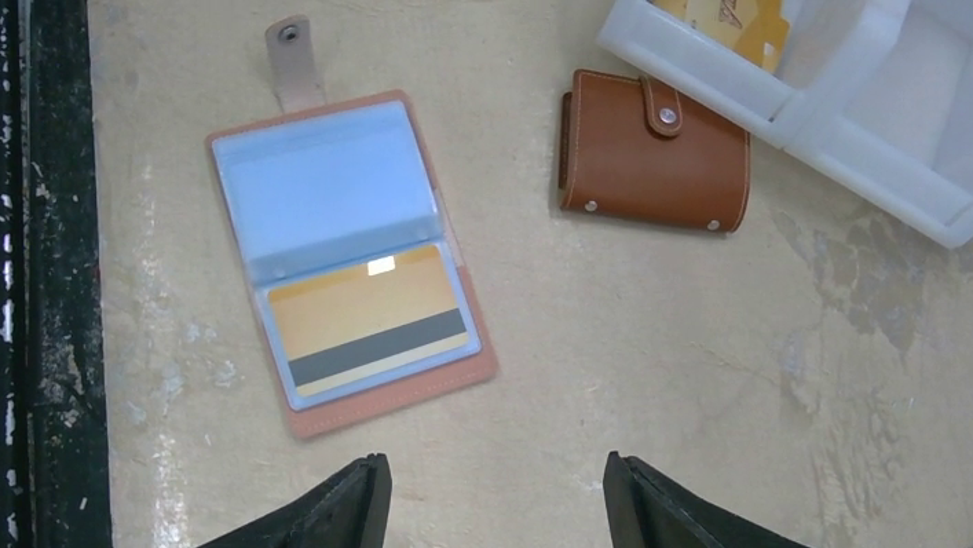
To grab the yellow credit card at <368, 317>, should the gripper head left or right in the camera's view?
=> left
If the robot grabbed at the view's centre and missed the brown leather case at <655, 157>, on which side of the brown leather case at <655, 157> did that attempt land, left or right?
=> left
